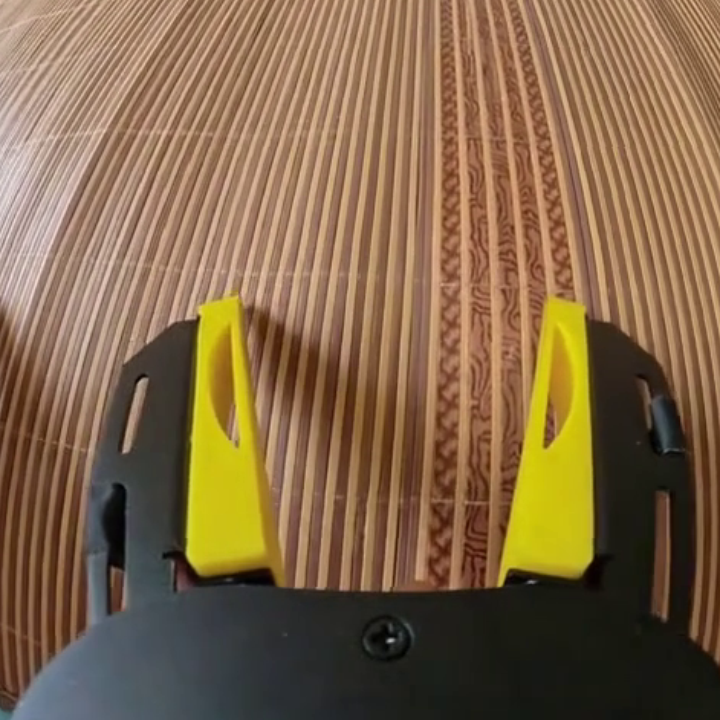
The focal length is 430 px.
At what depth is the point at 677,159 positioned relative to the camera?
0.18 m

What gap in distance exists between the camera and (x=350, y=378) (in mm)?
168

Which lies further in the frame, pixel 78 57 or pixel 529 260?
pixel 78 57

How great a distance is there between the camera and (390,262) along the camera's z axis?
0.18 meters

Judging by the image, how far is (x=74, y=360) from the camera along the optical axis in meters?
0.18

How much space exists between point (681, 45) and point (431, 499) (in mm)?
356

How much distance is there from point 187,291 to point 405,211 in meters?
0.10

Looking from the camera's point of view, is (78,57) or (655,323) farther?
(78,57)

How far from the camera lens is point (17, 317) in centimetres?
18.7

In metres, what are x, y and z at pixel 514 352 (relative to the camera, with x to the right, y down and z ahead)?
(0.062, -0.002, 0.166)

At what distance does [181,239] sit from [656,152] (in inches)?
10.17

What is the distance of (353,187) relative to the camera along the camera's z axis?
0.19m

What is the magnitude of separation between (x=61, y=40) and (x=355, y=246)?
35.2cm

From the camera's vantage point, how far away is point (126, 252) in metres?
0.19

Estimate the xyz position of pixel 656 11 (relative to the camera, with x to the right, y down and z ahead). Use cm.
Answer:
(23.5, -27.2, 21.7)

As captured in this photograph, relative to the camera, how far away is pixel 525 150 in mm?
193

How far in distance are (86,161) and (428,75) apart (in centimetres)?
21.0

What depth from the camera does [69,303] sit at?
0.612 feet

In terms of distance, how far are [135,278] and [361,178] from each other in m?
0.12

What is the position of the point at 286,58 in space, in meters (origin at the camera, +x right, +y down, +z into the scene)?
(-0.049, -0.185, 0.224)
